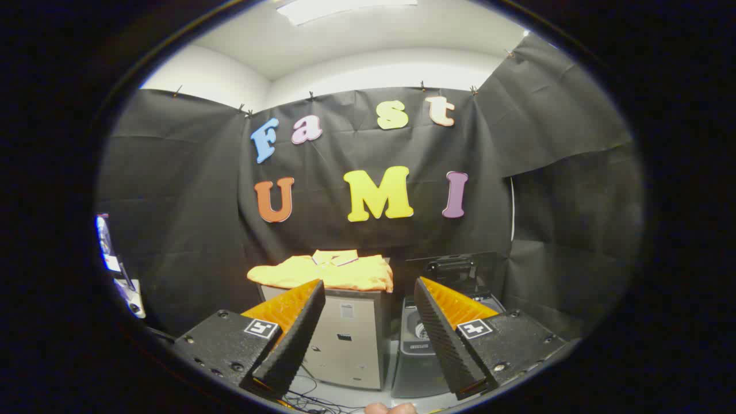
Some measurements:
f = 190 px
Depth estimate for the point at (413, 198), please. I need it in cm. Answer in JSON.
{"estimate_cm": 106.2}
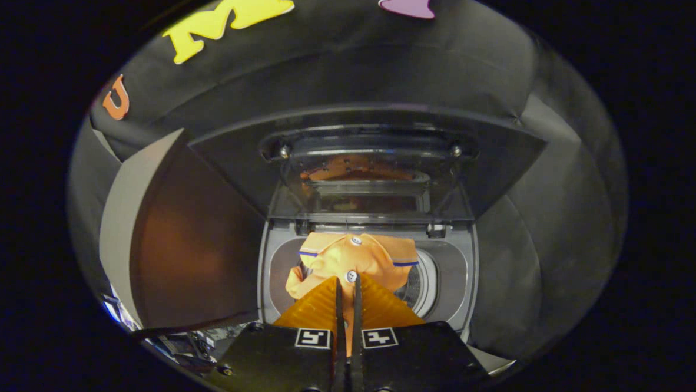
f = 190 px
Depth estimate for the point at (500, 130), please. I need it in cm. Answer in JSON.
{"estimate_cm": 11.1}
